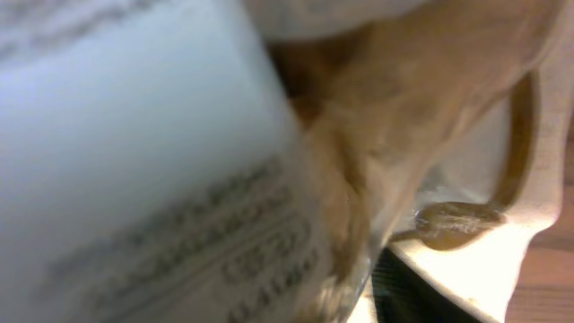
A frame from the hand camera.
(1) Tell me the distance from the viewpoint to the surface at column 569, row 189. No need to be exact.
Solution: 8 centimeters
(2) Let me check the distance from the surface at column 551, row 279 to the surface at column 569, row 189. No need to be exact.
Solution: 4 centimeters
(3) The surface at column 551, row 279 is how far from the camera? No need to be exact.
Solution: 10 centimeters
